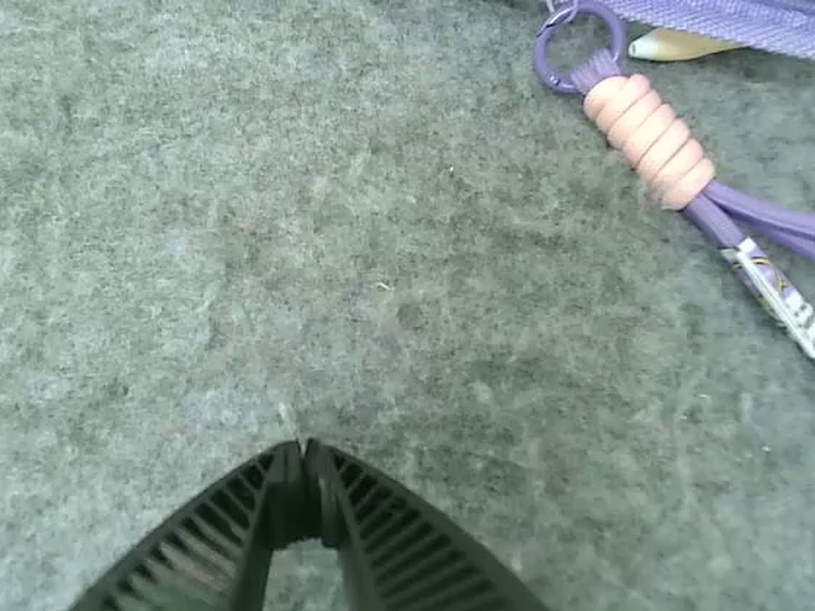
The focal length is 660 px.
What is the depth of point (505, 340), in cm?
16.6
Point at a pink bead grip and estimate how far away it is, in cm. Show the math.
Pixel: (652, 130)
Edge pixels: (605, 80), (696, 195)
Span in pixels = √((696 - 605)² + (195 - 80)²) = 147 px
Actual span ≈ 3.9 cm
Depth = focal length × actual span / span in pixels = 660 × 3.9 / 147 = 17.5 cm
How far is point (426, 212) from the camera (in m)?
0.175
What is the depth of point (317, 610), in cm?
14.6
